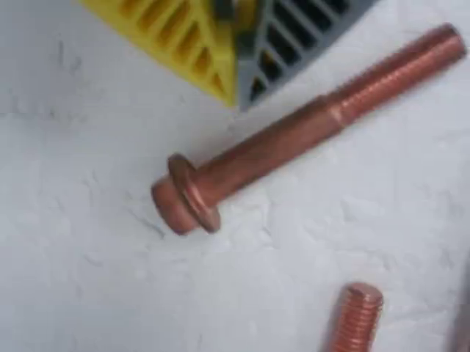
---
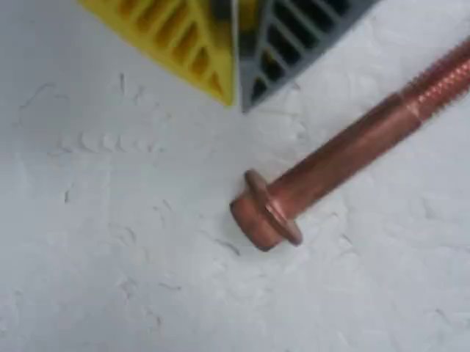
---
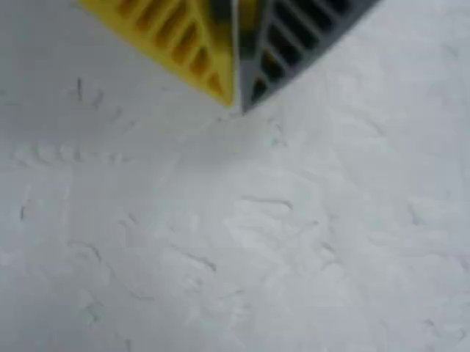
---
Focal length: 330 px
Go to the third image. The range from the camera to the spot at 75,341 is 14.9 cm.
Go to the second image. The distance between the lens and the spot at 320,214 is 15.2 cm.
